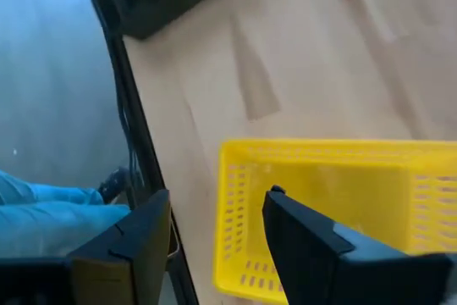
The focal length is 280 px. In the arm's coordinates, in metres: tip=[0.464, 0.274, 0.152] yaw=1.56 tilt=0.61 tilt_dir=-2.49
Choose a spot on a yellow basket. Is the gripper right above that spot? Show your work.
Yellow basket: pixel (380, 185)
Where the gripper would land: (270, 192)
Error right in the image ≈ 0.085 m
Error up in the image ≈ 0.006 m
Image right, in the arm's axes = (cos(yaw), sin(yaw)) = (cos(1.56), sin(1.56)) = (0.011, 1.000)
Image up, in the arm's axes = (-sin(yaw), cos(yaw)) = (-1.000, 0.011)
Move = error right × image right + error up × image up = 0.085 × (0.011, 1.000) + 0.006 × (-1.000, 0.011) = (-0.005, 0.085) m
Goal = tip + move = (0.464, 0.274) + (-0.005, 0.085) = (0.459, 0.359) m
Distance to move = √((-0.005)² + 0.085²) = 0.085 m
Lined up (within 0.02 m)? 0.085 ≥ 0.02, so no
